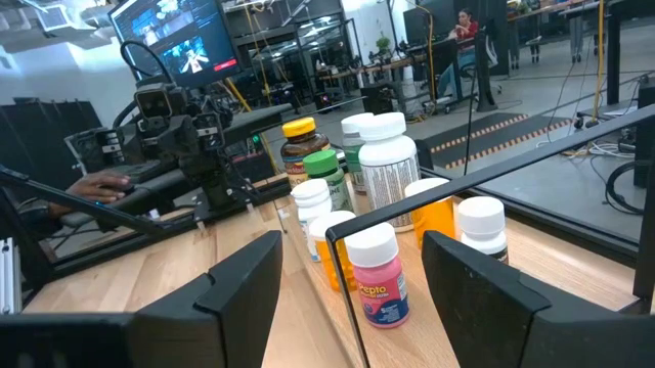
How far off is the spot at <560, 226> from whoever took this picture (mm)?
359 mm

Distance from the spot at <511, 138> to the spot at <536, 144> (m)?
0.279 m

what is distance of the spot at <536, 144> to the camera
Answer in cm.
269.8 cm

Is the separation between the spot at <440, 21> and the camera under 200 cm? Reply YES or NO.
NO

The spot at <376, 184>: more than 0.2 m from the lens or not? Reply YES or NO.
YES

